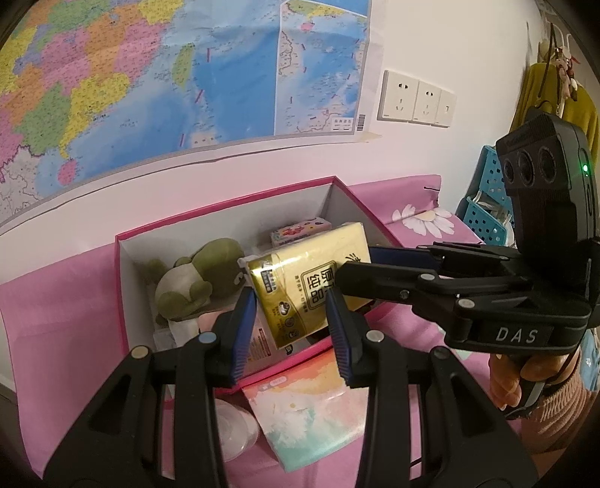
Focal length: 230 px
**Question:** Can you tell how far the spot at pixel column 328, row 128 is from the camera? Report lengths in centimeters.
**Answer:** The z-distance from the camera to the spot at pixel column 328, row 128 is 30.2 cm.

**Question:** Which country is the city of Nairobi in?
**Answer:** Nairobi is in Kenya.

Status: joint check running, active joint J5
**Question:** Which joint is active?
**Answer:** J5

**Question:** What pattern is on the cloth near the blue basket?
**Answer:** A white flower

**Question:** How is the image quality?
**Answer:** The scene is lit well enough to see clearly, with dark, curved corners from a wide-angle lens.

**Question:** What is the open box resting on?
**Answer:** A surface with a pink cover

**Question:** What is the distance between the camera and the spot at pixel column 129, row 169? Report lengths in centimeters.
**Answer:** The spot at pixel column 129, row 169 has a depth from the camera of 21.6 cm.

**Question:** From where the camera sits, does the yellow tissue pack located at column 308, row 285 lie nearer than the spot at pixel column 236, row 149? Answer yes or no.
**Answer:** Yes.

